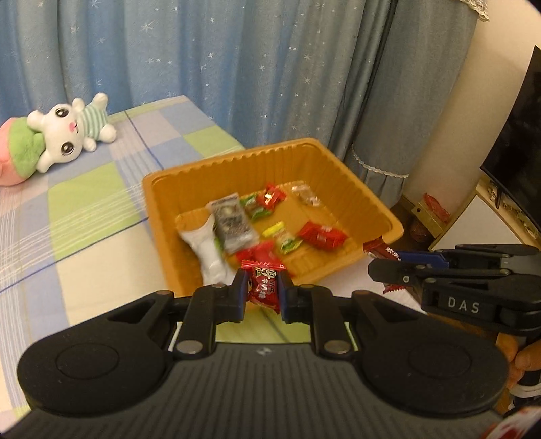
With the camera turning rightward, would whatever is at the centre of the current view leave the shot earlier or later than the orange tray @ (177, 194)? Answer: later
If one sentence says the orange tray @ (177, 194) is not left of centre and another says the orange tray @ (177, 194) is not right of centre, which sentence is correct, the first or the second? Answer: the second
